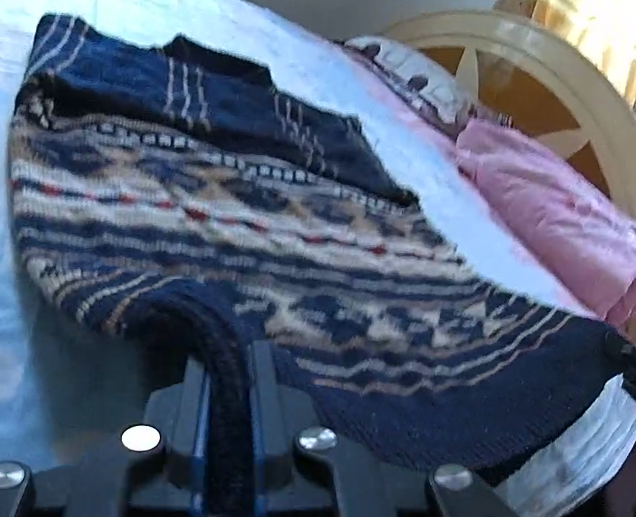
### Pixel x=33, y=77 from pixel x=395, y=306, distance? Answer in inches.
12.8 inches

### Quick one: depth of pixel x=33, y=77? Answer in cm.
25.8 centimeters

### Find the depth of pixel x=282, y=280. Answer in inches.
11.0 inches

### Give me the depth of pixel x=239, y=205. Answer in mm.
320 millimeters

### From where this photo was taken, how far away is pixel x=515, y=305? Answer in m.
0.387 meters

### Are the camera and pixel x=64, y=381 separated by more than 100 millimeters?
Yes

